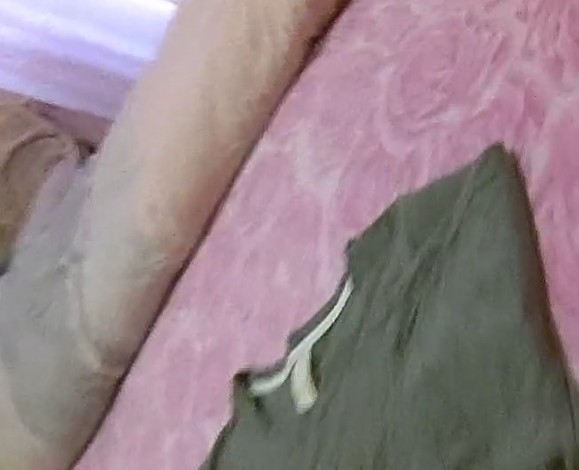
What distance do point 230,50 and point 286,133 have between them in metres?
0.133

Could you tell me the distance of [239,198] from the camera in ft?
2.761

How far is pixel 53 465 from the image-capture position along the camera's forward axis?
131.6cm

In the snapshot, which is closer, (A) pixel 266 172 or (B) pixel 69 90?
(A) pixel 266 172

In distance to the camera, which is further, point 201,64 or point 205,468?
point 201,64

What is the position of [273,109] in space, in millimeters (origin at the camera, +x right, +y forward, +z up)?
(-21, 794, 152)

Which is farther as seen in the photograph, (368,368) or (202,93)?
(202,93)

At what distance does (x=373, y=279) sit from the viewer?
0.470 metres

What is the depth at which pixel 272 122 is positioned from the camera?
0.817 m

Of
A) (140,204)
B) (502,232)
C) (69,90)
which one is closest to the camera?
(502,232)

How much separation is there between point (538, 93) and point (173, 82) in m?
0.694

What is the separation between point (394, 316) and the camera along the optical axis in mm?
433

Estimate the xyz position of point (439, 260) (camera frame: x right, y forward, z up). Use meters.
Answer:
(0.092, 0.404, -0.014)

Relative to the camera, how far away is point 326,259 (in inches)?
22.93

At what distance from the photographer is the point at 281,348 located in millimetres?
601

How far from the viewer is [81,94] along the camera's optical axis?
2.003 m

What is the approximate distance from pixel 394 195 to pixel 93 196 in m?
0.905

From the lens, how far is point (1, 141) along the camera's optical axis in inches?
78.98

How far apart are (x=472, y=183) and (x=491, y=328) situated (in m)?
0.099

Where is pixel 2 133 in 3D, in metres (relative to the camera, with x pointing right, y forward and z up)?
(-0.915, 1.998, 0.361)

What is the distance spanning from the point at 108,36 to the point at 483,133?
1.693 meters

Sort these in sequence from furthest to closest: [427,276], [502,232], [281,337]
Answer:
[281,337], [427,276], [502,232]

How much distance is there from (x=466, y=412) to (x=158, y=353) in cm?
68.9
